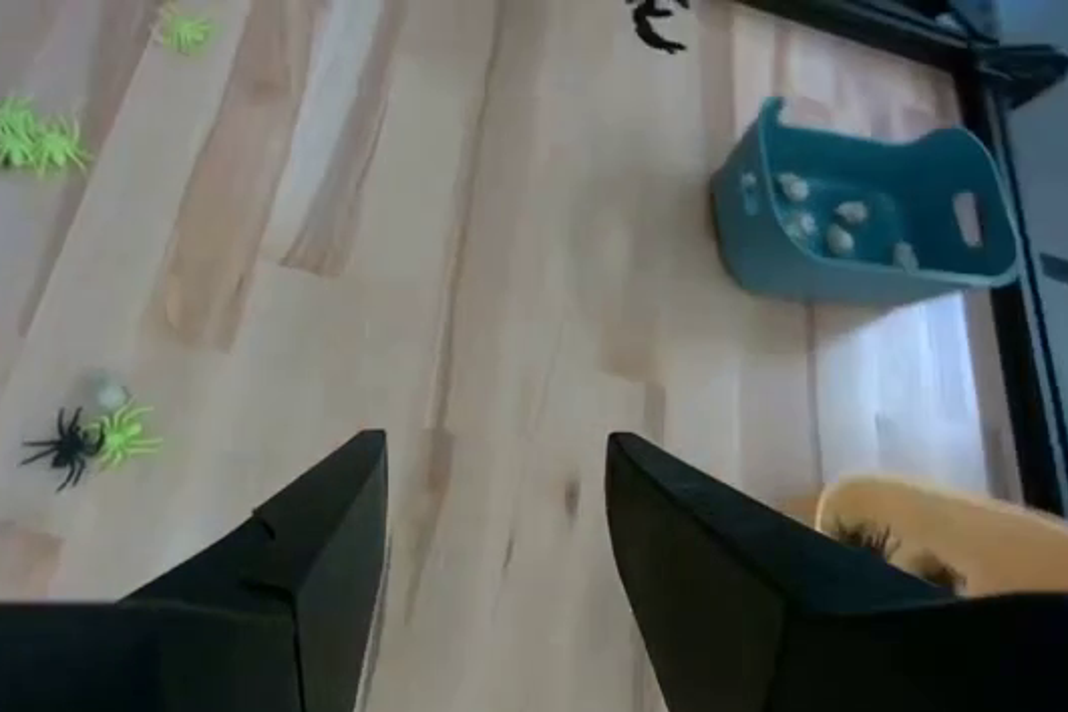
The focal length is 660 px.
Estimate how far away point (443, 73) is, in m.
0.382
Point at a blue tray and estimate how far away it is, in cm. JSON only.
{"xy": [865, 198], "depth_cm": 41.3}
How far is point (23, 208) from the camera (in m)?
0.303
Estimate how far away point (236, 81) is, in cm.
35.0
